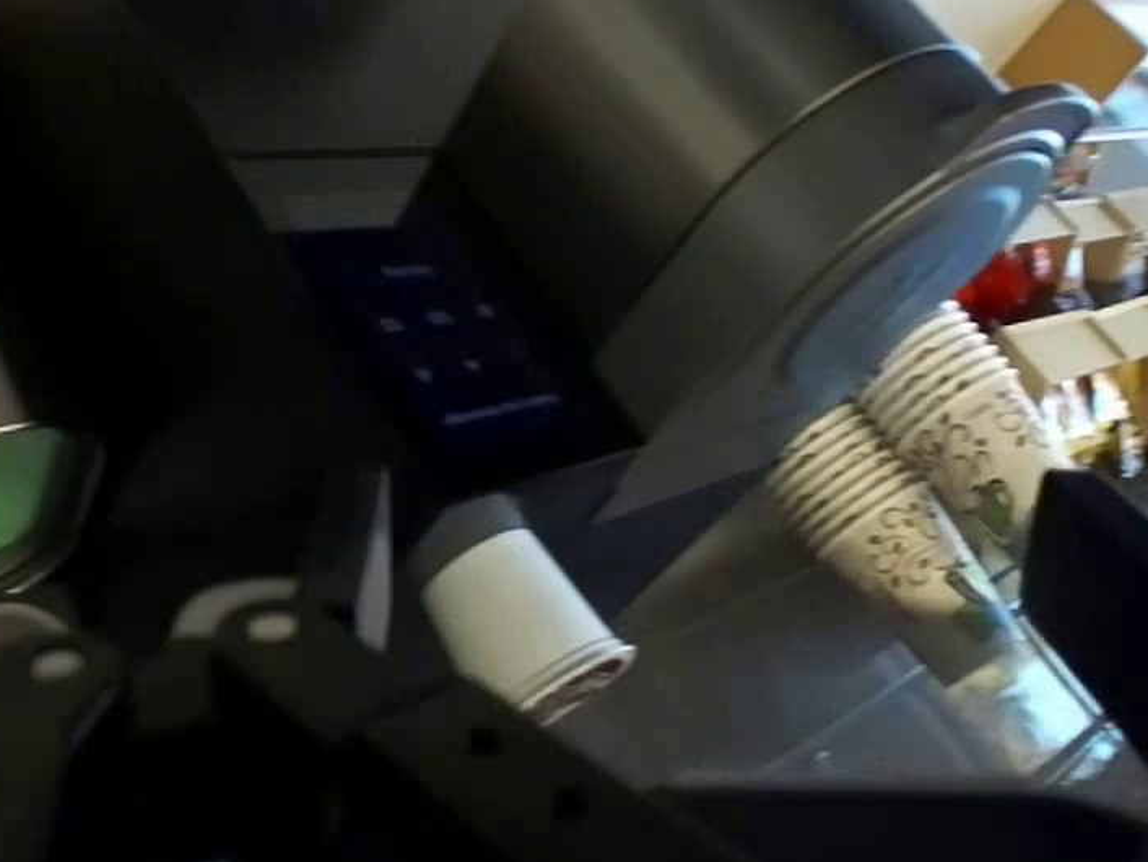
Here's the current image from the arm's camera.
> What does the small white cup measure across? Round it.
0.04 m
> how big is the small white cup lengthwise
a: 0.04 m b: 0.06 m c: 0.02 m
b
